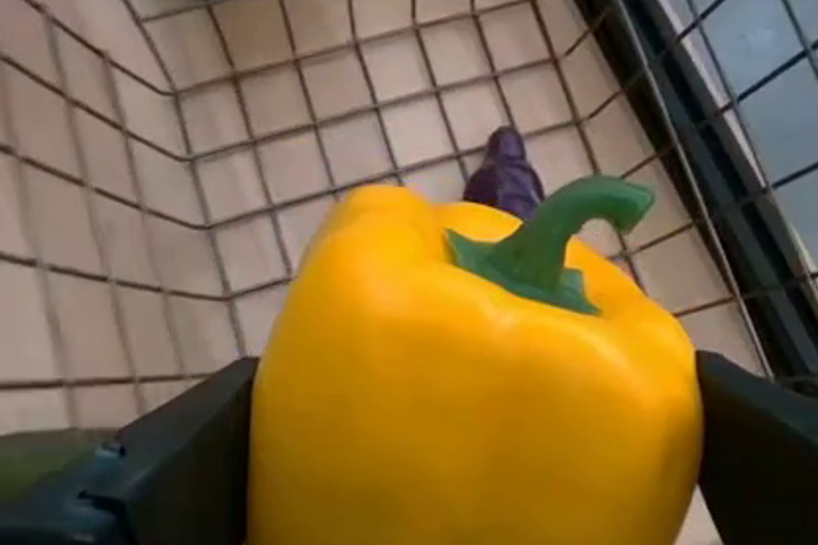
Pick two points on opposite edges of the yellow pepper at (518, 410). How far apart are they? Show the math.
True size ≈ 6.0 cm
Opposite edges: (254, 410), (699, 410)
Size in pixels = 699 - 254 = 445 px
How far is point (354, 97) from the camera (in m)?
0.263
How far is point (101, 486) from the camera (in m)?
0.064
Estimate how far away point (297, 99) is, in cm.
26.2
